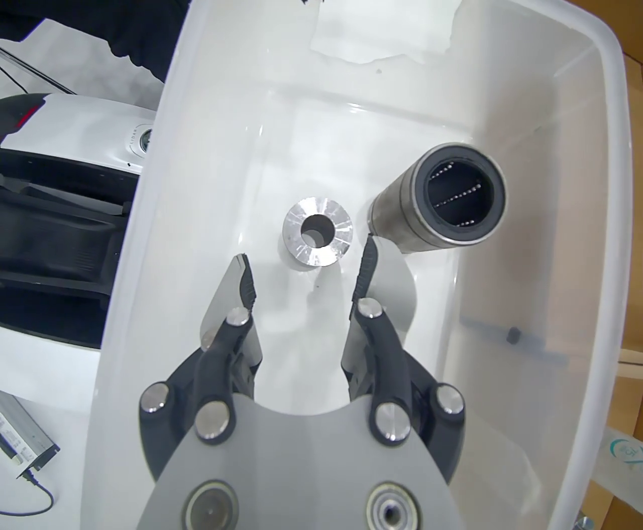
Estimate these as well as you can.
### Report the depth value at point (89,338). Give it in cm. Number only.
39.3

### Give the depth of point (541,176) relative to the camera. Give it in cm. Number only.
12.8

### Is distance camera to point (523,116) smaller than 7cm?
no

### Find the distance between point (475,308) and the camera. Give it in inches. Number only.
6.4

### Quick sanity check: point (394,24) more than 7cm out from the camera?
yes

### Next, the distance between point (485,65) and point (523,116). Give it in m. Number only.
0.042

